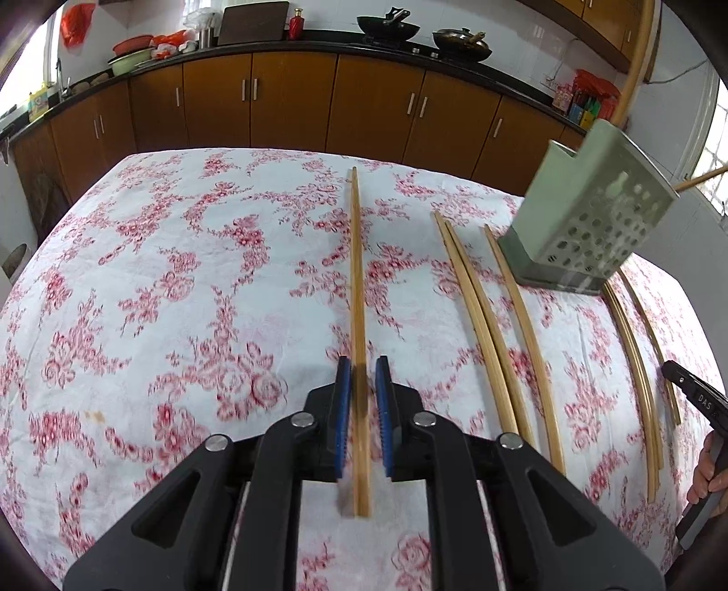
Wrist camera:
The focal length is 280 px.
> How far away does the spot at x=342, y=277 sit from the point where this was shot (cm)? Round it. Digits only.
17
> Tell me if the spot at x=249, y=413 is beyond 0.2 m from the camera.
No
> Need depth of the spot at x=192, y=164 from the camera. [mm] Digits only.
229
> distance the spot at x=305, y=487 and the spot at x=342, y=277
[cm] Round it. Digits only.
11
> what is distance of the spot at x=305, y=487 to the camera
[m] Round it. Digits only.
0.09
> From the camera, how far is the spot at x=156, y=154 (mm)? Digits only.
243
